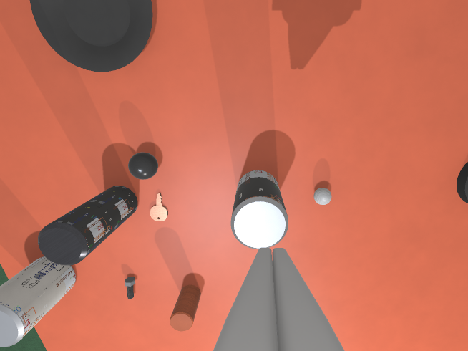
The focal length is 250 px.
Describe the move, relative to the hand, that would put the fingertips at the ball located at 143,165.
Answer: left by 17.0 centimetres, up by 0.7 centimetres and forward by 20.5 centimetres
With 6 centimetres more along my pointing direction, would I still be short of the can located at 258,211? Write 1 for yes and 0 for no.
Answer: 1
Please report the left/right offset of the ball located at 322,196 from the gripper.
Answer: right by 8.5 centimetres
fingers to the cylinder located at 185,308 how far
Answer: around 31.8 centimetres
